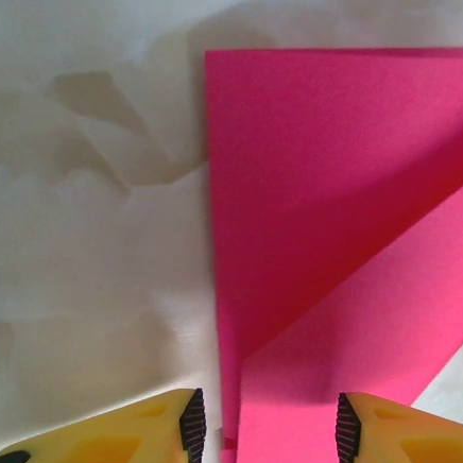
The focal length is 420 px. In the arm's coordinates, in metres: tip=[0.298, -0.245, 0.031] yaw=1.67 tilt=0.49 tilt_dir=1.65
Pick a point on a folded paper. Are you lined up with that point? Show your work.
Folded paper: at (360, 213)
Spot straight below the gripper: (247, 375)
Error right in the picture ≈ 0.031 m
Error up in the picture ≈ 0.037 m
Picture right, in the arm's axes = (cos(yaw), sin(yaw)) = (cos(1.67), sin(1.67)) = (-0.099, 0.995)
Picture up, in the arm's axes = (-sin(yaw), cos(yaw)) = (-0.995, -0.099)
Move = error right · picture right + error up · picture up = 0.031 · (-0.099, 0.995) + 0.037 · (-0.995, -0.099) = (-0.040, 0.027) m
Target = tip + move = (0.298, -0.245) + (-0.040, 0.027) = (0.258, -0.218) m
Distance to move = √((-0.040)² + 0.027²) = 0.048 m
Lined up (within 0.02 m)? 0.048 ≥ 0.02, so no
